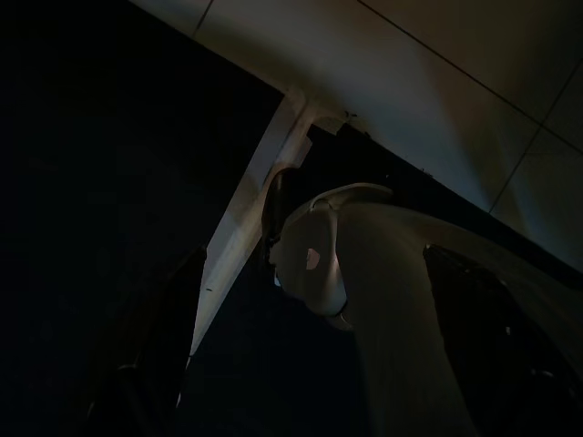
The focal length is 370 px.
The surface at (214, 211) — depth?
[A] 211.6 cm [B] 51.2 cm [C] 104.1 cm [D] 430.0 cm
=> B
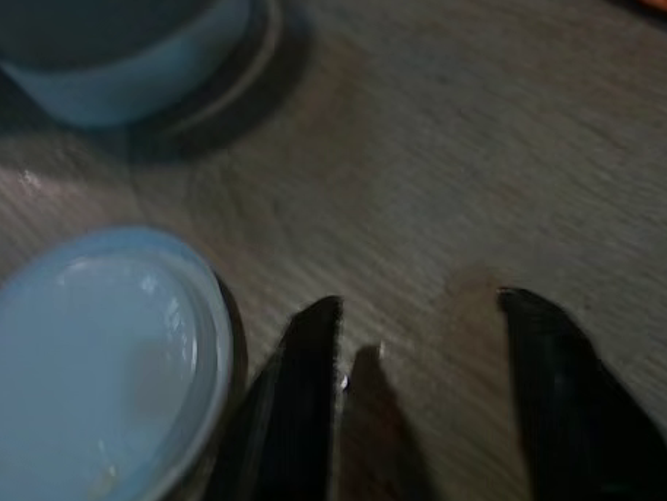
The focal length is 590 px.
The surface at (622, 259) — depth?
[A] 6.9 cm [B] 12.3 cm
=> B
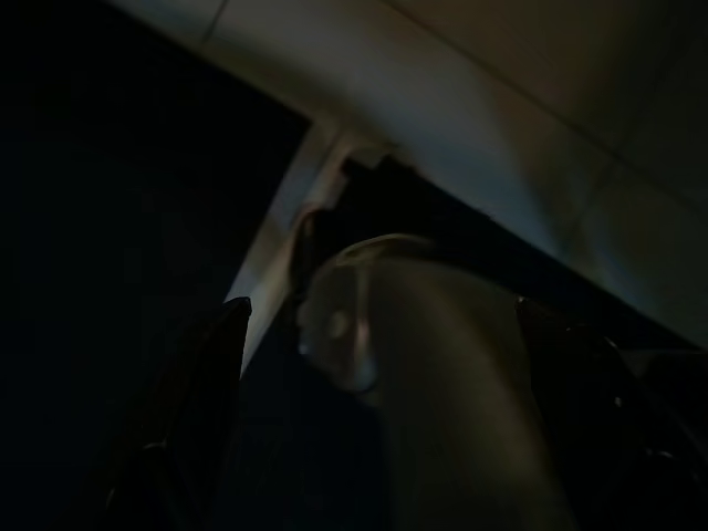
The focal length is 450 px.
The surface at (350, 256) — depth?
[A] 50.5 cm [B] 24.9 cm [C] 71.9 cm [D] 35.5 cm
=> B
